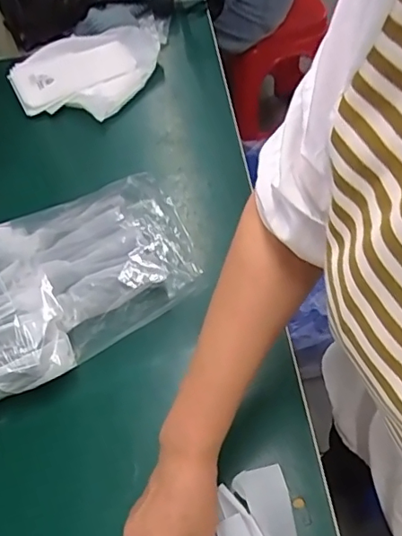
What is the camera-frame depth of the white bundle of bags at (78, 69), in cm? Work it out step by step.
Edge pixels: (8, 79), (167, 38)
Actual size across the line of sight ≈ 25.0 cm
Size in the image = √((167 − 8)² + (79 − 38)²) = 164 px
Focal length ≈ 530 px
Distance from the camera = focal length × actual size ÷ size in the image = 530 × 25.0 ÷ 164 = 80.8 cm
